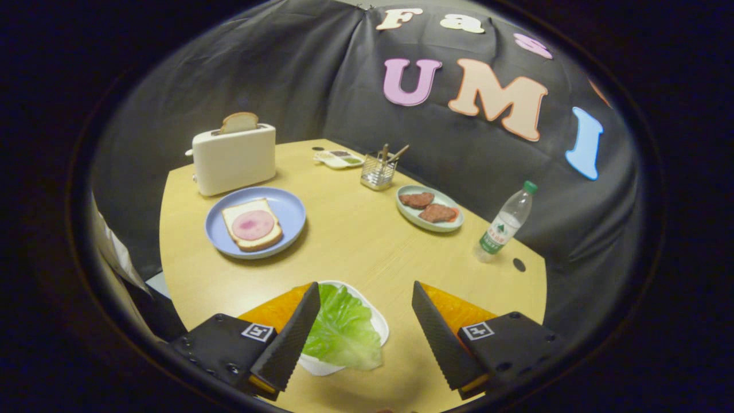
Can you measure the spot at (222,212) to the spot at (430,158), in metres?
0.74 m
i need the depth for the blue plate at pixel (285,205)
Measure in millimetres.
380 mm
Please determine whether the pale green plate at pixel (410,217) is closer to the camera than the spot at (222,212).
no
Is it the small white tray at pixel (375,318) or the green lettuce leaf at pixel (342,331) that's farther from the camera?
the small white tray
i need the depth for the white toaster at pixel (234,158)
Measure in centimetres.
33 cm
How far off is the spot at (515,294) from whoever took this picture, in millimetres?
294 mm
